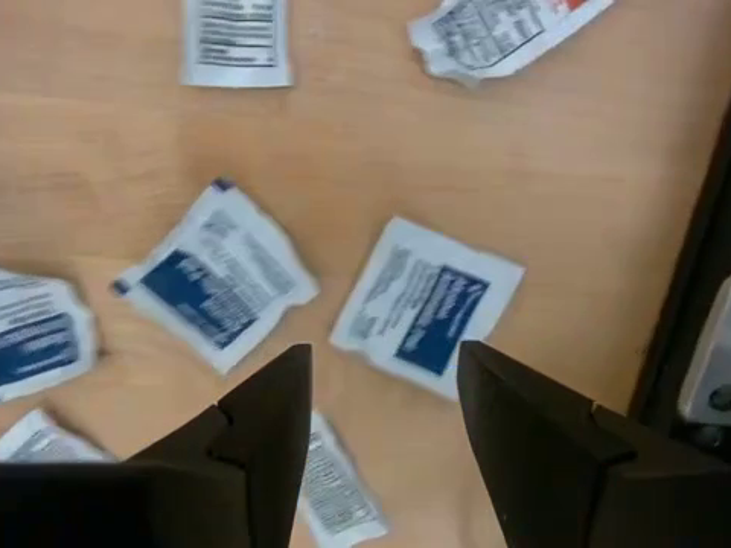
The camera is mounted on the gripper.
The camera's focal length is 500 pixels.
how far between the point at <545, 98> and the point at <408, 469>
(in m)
0.141
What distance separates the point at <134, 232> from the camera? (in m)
0.153
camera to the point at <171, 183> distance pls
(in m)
0.150
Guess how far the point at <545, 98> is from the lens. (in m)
0.153
